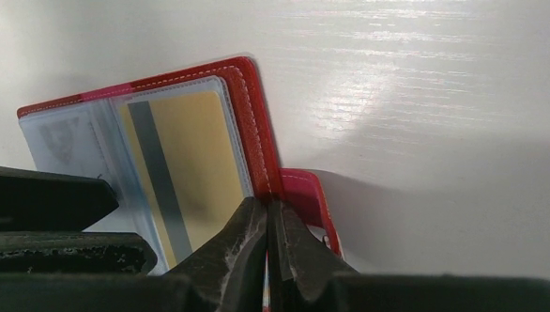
**Question:** Which is farther out, point (99, 120) or point (434, 241)?
**Answer:** point (99, 120)

**Question:** distance from camera to point (55, 115), in m? Digits only.
**Answer:** 0.208

**Question:** Using depth, how far is point (525, 33) from point (434, 241), in m? Digits only.
**Answer:** 0.066

**Question:** is point (44, 7) closer than 0.4 m to the camera
**Answer:** yep

